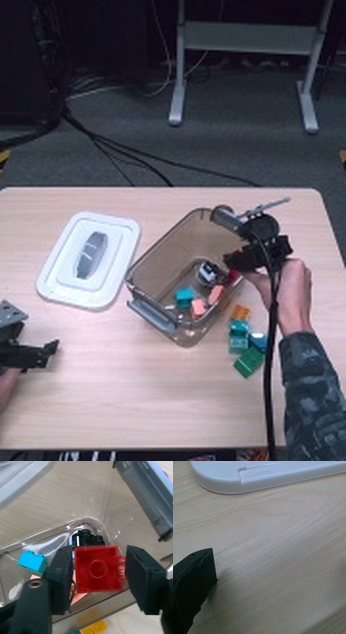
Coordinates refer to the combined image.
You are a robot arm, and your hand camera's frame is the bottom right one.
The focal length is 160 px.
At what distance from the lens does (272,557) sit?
10.6cm

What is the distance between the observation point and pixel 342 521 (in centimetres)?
11.4

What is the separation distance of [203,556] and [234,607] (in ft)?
0.12

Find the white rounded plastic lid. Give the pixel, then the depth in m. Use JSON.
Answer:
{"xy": [266, 475], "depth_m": 0.128}

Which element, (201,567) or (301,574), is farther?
(301,574)

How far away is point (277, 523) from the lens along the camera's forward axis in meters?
0.12

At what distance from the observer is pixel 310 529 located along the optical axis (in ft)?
0.37

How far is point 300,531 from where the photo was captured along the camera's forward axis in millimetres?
113

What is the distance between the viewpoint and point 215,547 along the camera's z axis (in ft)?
0.37

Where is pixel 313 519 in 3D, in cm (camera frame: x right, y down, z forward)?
(4.1, -2.1, 11.7)

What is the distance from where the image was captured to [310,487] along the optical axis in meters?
0.13

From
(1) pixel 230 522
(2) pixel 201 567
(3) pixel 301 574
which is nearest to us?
(2) pixel 201 567

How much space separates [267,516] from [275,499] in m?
0.02

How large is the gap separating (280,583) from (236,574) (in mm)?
28

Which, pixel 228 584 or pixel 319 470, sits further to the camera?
pixel 319 470

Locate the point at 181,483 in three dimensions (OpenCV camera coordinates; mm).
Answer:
(-69, -57, 146)

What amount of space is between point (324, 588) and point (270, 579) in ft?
0.11

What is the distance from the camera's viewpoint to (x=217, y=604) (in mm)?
96
